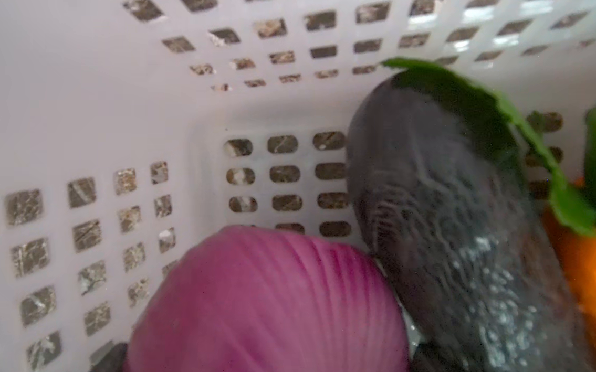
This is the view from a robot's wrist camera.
In terms of depth, which comes first from the camera: the purple onion seen at x=258, y=294 or the surface at x=120, y=234?
purple onion seen at x=258, y=294

In terms of depth, which comes first from the camera: the surface at x=376, y=326 or the surface at x=197, y=119?
surface at x=376, y=326

In terms of depth, which comes first from the camera: the surface at x=102, y=193 or the surface at x=134, y=27?
surface at x=134, y=27

From this vantage point, how far off is the surface at x=527, y=235? Give it in cm. Just the number.
7.9

Does the surface at x=64, y=171 fall at a range of less than 14 centimeters from the camera? (Y/N)
Y.

